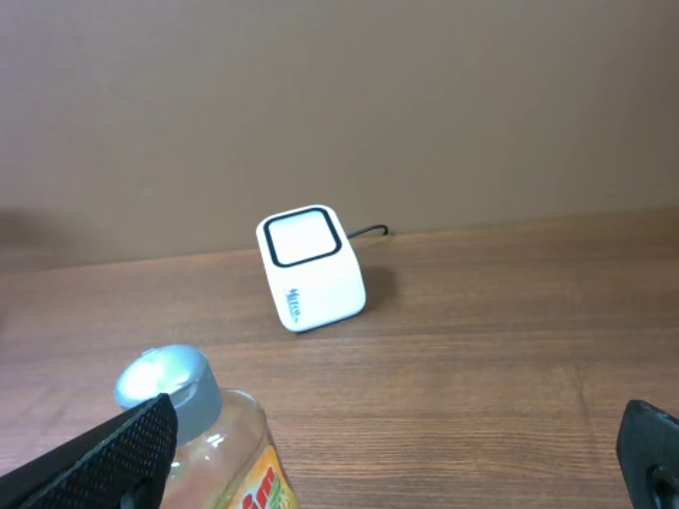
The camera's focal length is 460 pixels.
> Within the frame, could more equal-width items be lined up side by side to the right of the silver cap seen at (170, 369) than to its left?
yes
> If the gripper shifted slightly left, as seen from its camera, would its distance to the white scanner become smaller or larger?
smaller
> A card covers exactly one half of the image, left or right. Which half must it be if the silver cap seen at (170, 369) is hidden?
left
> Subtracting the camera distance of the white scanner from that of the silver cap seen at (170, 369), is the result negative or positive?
negative
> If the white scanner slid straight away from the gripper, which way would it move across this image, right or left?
left
